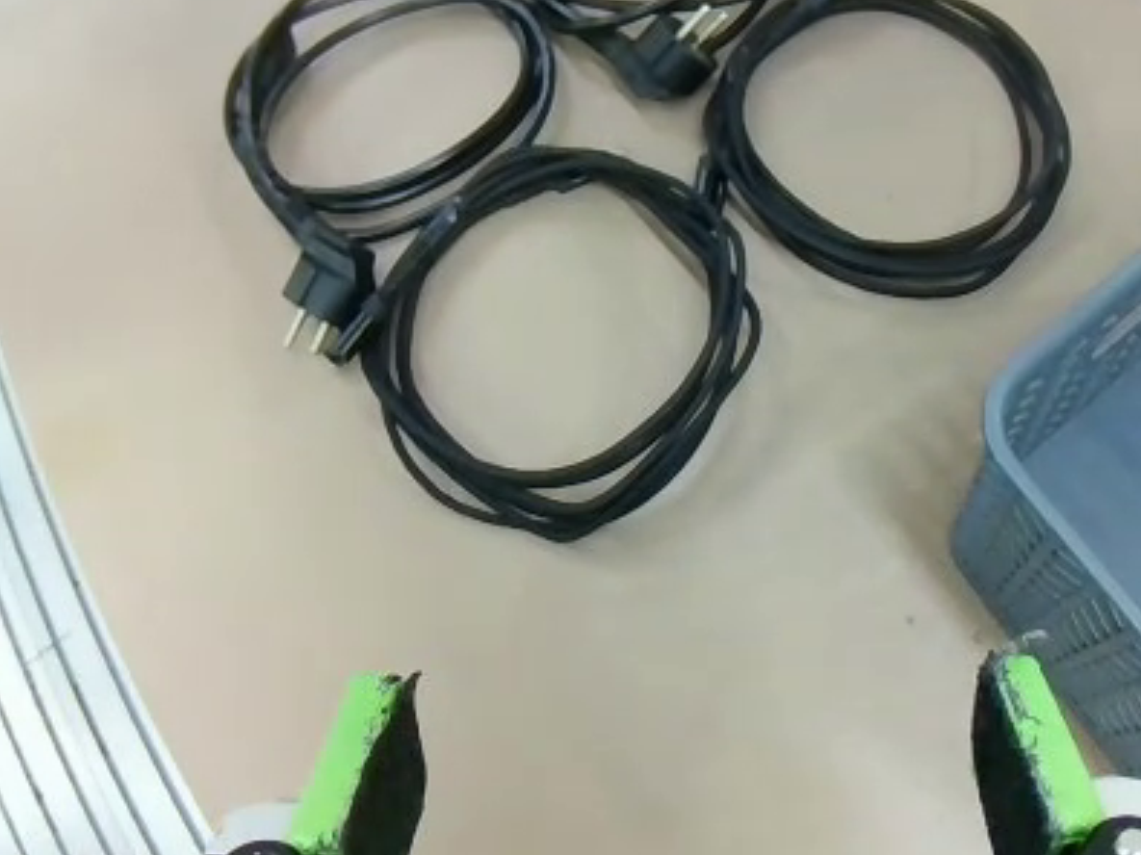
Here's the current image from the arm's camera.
Quick check: width of the plug at (668, 59)?
[1] 1.6 centimeters
[2] 2.5 centimeters
[3] 6.1 centimeters
[4] 3.9 centimeters
4
distance camera the plug at (668, 59)
[1] 45.4 centimeters
[2] 80.4 centimeters
[3] 14.4 centimeters
[4] 25.6 centimeters
1
